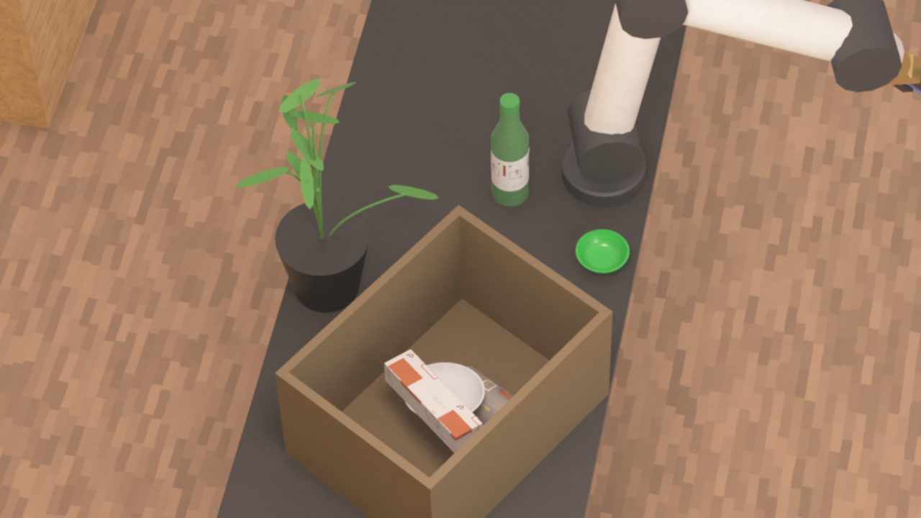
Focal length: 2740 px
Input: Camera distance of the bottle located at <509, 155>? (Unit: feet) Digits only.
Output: 14.1
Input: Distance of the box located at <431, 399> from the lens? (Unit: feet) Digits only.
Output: 13.1
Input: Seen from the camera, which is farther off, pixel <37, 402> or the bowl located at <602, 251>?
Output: pixel <37, 402>
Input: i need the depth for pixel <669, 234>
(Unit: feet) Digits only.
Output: 17.0
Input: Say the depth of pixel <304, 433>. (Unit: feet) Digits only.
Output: 13.2
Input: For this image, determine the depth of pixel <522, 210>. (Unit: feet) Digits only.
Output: 14.4
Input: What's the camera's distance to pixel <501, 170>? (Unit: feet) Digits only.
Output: 14.2
